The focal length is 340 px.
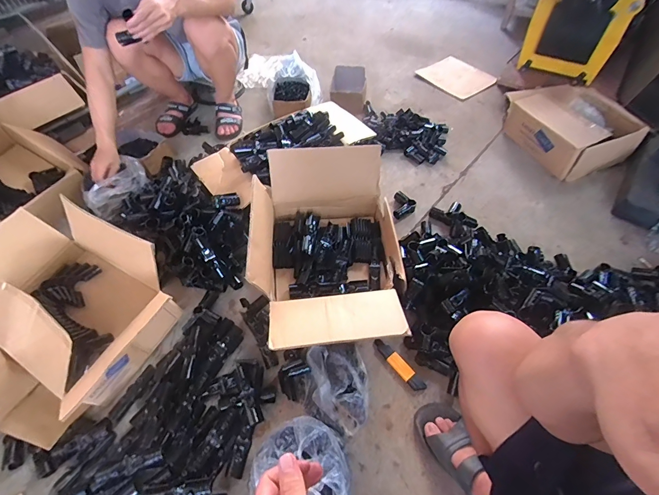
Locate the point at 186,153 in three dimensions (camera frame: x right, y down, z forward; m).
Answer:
(-0.555, -0.364, 1.336)

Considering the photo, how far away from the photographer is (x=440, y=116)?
57.68 inches

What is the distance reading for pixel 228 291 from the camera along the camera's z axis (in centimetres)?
94.9

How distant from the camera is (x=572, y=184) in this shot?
1195 millimetres

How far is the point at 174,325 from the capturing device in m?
0.899

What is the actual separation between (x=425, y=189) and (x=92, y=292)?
1.029 metres

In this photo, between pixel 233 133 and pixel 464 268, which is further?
pixel 233 133

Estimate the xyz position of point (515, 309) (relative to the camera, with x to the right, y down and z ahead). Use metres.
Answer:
(0.440, 0.147, 0.813)

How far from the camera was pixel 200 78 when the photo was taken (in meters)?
1.452

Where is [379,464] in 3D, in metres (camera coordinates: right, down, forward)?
(0.106, 0.462, 0.732)

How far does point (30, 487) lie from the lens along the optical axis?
70.6 cm

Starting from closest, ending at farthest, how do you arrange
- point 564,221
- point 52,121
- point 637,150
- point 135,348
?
1. point 135,348
2. point 564,221
3. point 637,150
4. point 52,121

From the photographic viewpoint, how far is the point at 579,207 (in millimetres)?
1149

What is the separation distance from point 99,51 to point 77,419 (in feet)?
3.603

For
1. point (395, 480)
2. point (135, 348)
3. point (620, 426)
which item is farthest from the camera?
point (135, 348)

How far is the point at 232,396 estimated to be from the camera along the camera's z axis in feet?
2.555

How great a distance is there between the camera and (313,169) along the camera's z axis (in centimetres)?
91.5

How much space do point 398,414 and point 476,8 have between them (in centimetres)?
249.7

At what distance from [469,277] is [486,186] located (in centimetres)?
50.9

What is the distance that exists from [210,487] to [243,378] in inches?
8.23

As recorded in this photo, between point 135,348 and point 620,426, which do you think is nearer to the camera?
point 620,426

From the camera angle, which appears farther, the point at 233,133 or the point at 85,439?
the point at 233,133

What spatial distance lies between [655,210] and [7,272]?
5.978ft
